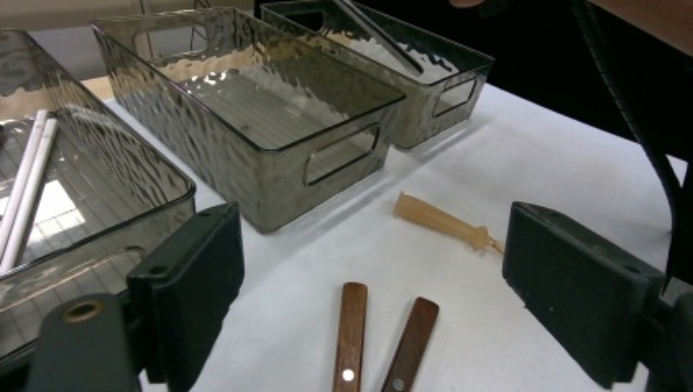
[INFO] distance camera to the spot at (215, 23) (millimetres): 412
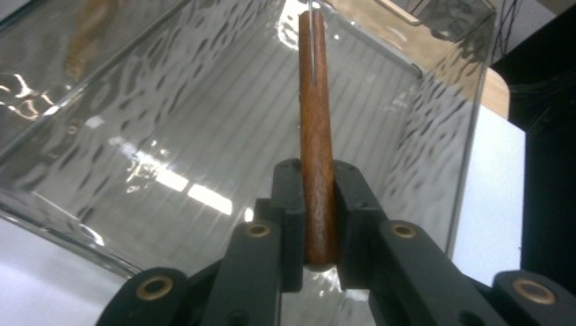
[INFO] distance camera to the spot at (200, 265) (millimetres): 162
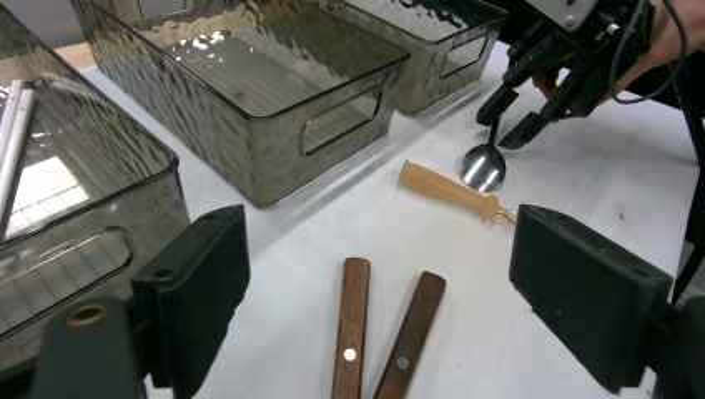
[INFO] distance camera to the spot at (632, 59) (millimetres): 259
